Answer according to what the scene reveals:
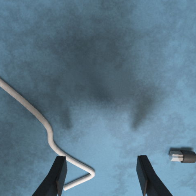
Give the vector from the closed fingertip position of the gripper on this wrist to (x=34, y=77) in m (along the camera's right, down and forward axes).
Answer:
(-0.076, -0.090, 0.019)

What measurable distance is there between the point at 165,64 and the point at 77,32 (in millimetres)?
102

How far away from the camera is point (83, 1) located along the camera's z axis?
0.481 ft

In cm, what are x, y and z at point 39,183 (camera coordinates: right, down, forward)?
(-9.0, 13.2, 23.6)

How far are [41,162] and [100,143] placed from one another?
93 mm

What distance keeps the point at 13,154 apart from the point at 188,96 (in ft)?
0.80

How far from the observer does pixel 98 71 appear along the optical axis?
171 millimetres

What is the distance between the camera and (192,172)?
8.89 inches

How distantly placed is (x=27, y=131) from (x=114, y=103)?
0.396ft

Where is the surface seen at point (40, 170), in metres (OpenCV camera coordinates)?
(-0.086, 0.108, 0.227)

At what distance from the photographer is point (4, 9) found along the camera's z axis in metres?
0.15

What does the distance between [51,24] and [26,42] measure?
3.4cm

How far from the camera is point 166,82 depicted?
0.575ft

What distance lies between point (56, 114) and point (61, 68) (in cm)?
5.9

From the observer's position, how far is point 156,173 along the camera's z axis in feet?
0.75

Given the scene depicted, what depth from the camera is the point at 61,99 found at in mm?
184

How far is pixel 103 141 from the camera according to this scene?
0.21m

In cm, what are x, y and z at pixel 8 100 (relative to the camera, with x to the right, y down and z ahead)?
(-10.8, 0.3, 18.6)

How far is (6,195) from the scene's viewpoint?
246 millimetres
